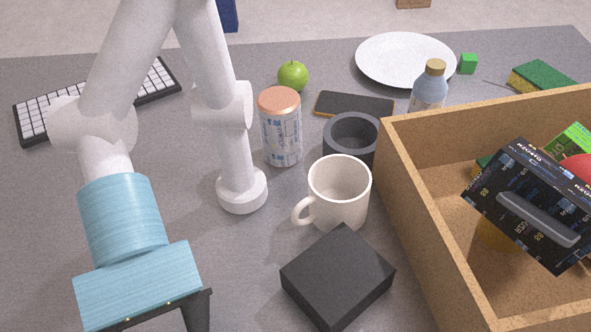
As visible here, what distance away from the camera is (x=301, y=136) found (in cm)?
64.1

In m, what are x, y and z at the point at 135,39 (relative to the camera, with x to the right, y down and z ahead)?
(-0.136, -0.108, 0.342)

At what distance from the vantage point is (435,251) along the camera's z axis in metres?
0.452

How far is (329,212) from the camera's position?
0.536 m

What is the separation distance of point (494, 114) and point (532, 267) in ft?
0.709

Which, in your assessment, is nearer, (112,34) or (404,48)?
(112,34)

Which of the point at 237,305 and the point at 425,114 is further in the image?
the point at 425,114

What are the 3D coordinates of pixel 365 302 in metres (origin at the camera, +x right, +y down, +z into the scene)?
(0.084, 0.163, 0.478)

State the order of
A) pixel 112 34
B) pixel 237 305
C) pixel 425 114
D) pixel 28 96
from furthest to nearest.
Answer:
pixel 28 96 → pixel 425 114 → pixel 237 305 → pixel 112 34

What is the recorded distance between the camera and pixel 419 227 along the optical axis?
48.5cm

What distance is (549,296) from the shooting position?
49.9 centimetres

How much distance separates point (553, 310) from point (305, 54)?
0.673 m

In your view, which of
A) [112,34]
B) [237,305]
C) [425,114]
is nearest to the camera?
[112,34]

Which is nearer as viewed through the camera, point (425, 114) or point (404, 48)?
point (425, 114)

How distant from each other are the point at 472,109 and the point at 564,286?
256 millimetres

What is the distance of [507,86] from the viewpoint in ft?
2.546

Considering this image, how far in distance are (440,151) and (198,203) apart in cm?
38.3

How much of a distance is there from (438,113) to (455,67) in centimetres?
29.1

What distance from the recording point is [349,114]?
673 mm

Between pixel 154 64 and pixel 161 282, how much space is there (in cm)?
62.3

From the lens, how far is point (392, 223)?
22.95 inches

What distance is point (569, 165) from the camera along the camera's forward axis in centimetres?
47.7

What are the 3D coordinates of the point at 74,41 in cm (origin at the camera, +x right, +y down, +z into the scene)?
(-121.5, -68.3, 220.4)
